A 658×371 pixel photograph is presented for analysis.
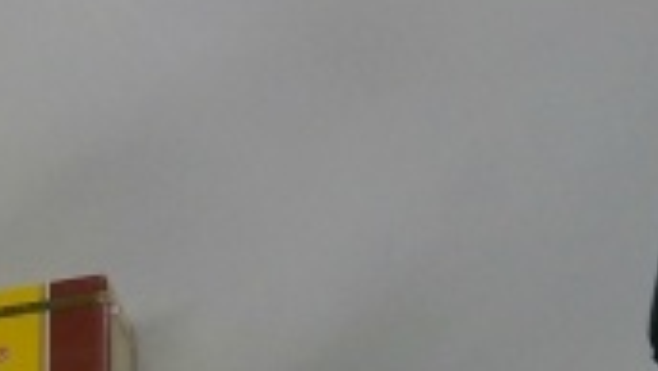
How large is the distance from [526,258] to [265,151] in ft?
0.20

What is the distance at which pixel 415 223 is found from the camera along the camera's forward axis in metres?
0.18

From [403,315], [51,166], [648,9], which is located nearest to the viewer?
[403,315]

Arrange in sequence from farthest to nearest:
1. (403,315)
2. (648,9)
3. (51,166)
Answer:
(648,9), (51,166), (403,315)

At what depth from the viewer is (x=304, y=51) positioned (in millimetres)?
205

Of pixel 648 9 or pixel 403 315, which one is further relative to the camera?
pixel 648 9

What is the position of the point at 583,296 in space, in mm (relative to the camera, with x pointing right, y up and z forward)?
(49, -21, 169)

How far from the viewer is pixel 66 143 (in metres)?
0.19

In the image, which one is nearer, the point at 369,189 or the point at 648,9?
the point at 369,189

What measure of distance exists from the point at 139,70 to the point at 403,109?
0.07 m

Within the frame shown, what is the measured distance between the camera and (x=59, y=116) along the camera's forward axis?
0.641 feet

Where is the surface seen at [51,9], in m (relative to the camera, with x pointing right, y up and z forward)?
(-0.075, 0.048, 0.216)

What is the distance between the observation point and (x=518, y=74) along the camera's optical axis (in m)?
0.20

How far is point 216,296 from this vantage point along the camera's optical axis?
0.17 meters

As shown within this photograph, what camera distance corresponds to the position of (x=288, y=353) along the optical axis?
0.16 meters

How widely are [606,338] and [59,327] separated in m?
0.10

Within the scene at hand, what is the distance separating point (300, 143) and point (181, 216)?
3.2 centimetres

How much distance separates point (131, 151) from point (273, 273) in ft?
0.15

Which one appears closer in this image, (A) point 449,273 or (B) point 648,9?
(A) point 449,273

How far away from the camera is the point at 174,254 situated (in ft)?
0.57

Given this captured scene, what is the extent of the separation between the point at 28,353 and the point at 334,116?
0.293ft

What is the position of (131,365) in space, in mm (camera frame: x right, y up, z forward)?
(-38, -35, 158)

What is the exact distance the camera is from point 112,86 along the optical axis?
0.659ft
